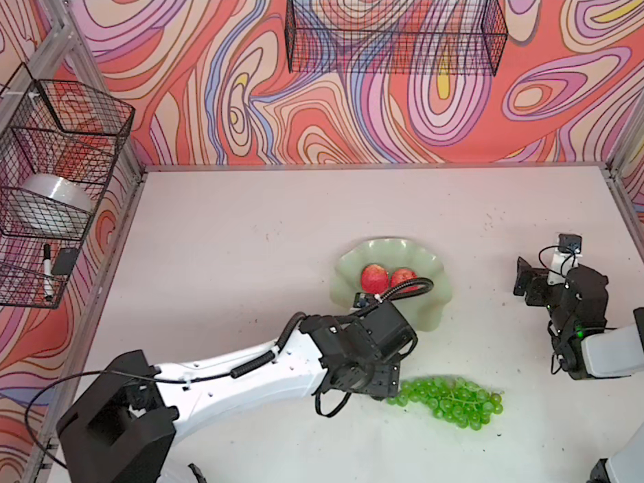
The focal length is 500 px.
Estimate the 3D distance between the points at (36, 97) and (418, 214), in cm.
76.4
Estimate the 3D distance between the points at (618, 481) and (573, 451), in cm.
18.7
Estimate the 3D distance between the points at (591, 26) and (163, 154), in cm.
100.8
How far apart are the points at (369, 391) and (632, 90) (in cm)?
90.0
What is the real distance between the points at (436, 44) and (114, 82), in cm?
68.8
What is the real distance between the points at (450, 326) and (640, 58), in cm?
69.7
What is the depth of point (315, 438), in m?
0.841
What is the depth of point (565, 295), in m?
0.789
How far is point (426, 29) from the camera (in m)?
1.025
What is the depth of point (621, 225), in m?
1.135
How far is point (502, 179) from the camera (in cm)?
125.3
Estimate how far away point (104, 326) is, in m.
0.971
